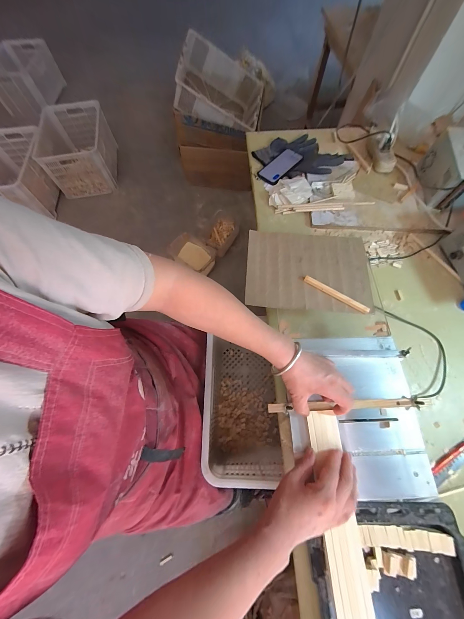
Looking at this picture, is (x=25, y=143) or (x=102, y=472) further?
(x=25, y=143)

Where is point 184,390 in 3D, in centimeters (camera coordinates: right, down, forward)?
(-11.6, 19.9, 56.6)

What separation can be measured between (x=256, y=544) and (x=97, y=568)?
1.239 metres

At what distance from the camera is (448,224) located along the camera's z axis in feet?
2.148

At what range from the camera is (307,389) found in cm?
36.7

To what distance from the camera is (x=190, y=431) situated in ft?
1.814

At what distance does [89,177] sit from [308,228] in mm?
1765

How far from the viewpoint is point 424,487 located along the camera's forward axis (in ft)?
1.234

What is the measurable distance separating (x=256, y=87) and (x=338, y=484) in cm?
168.1

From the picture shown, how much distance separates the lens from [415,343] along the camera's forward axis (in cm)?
55.4

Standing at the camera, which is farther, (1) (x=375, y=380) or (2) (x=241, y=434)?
(2) (x=241, y=434)

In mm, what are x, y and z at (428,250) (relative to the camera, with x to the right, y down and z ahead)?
(553, -167, 646)

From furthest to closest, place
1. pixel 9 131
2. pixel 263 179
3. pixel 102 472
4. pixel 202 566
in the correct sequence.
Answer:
pixel 9 131 > pixel 263 179 > pixel 202 566 > pixel 102 472

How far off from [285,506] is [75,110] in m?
2.494

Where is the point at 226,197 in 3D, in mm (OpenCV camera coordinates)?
(-43, -803, 1635)

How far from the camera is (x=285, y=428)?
48.9 cm

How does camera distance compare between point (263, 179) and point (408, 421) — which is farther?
point (263, 179)

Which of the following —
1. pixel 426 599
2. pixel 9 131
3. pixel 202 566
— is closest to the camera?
pixel 202 566

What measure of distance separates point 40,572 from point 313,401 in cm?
38.6

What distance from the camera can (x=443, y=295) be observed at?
60.4cm

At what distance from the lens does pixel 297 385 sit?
1.207 ft

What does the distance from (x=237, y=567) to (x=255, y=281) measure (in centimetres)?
44.9

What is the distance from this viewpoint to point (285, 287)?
520mm
